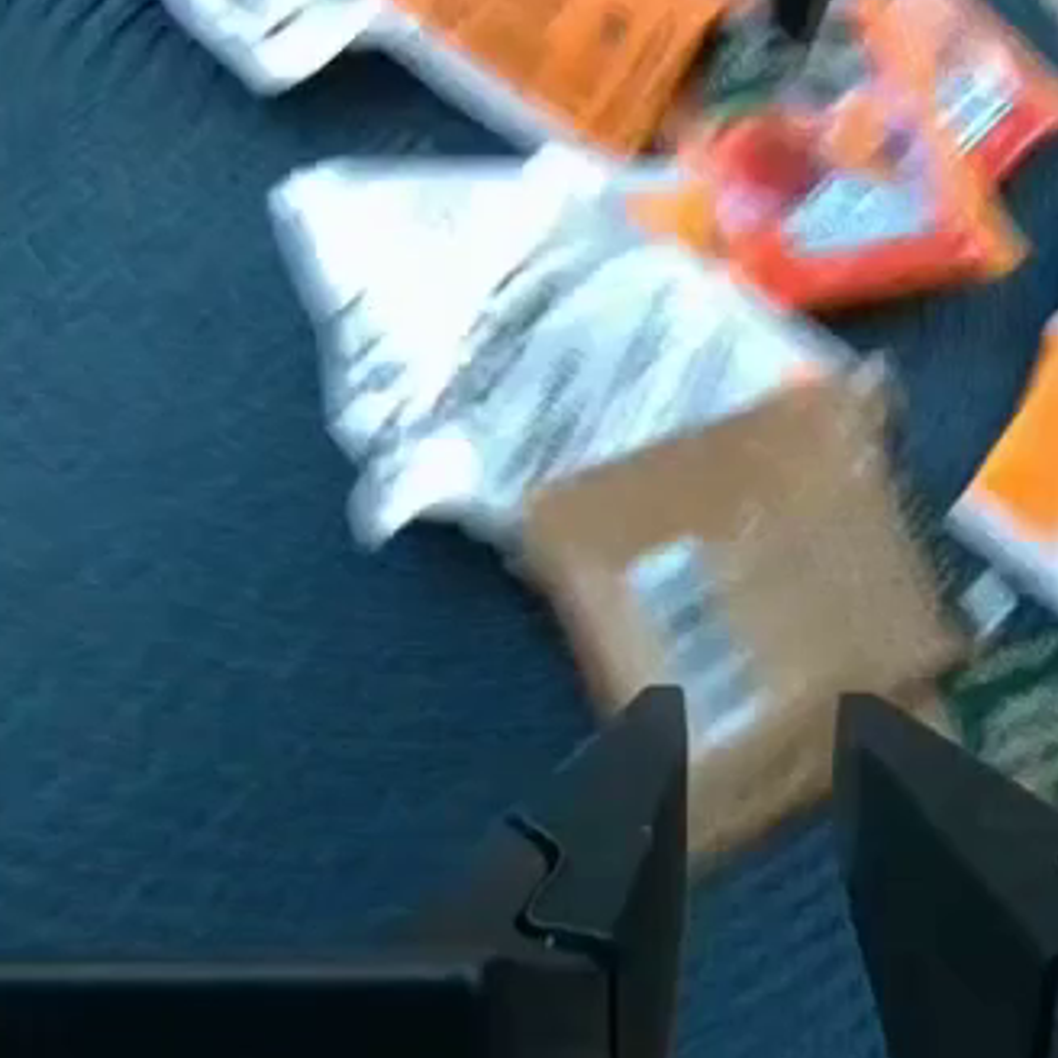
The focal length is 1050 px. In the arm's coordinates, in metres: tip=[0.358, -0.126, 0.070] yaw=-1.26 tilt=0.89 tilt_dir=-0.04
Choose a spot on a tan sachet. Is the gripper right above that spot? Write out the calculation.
Tan sachet: pixel (743, 608)
Where the gripper would land: (594, 857)
Offset right in the image: about 0.020 m
Offset up in the image: about 0.041 m
Image right, in the arm's axes = (cos(yaw), sin(yaw)) = (cos(-1.26), sin(-1.26)) = (0.306, -0.952)
Image up, in the arm's axes = (-sin(yaw), cos(yaw)) = (0.952, 0.306)
Move = offset right * image right + offset up * image up = 0.020 * (0.306, -0.952) + 0.041 * (0.952, 0.306) = (0.045, -0.006) m
Goal = tip + move = (0.358, -0.126) + (0.045, -0.006) = (0.403, -0.132) m
Length of the move = sqrt(0.045^2 + (-0.006)^2) = 0.045 m
Lined up (within 0.02 m)? 0.045 >= 0.02, so no
